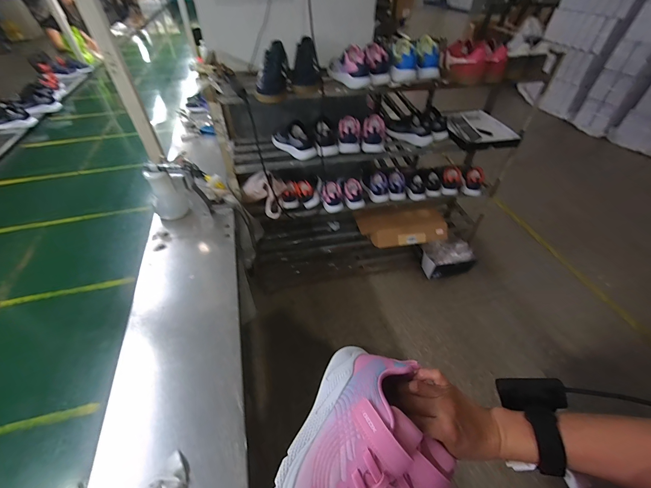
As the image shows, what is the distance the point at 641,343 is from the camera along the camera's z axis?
132.2cm

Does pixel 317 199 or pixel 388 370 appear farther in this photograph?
pixel 317 199

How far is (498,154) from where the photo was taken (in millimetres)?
1256

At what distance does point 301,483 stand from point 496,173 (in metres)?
1.429

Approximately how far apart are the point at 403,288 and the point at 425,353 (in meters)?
0.354

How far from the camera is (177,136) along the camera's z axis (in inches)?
59.49

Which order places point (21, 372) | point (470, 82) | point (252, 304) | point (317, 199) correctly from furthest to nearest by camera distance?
point (252, 304)
point (317, 199)
point (470, 82)
point (21, 372)

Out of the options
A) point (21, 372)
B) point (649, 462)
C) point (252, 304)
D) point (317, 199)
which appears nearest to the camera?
point (649, 462)

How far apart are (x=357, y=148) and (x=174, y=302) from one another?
800 mm

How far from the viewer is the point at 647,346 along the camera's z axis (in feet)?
4.303

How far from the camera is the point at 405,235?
138.3 centimetres

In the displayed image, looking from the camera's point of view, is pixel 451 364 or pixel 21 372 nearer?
pixel 21 372

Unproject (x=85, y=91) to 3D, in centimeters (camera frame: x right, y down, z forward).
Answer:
(-171.9, -109.2, 208.8)

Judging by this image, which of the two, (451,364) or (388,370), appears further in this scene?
(451,364)

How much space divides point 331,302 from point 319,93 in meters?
1.005

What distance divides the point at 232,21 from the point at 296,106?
39.1cm

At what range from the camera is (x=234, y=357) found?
2.167ft

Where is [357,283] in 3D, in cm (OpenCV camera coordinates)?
(17.7, 21.7, 160.3)

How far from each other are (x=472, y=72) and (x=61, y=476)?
4.612 feet

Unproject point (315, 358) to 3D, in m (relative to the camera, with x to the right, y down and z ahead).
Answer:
(-0.050, 0.547, 1.392)

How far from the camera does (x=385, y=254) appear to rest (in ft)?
5.619

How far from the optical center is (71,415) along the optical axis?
60.6 centimetres

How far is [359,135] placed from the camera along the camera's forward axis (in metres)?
1.089
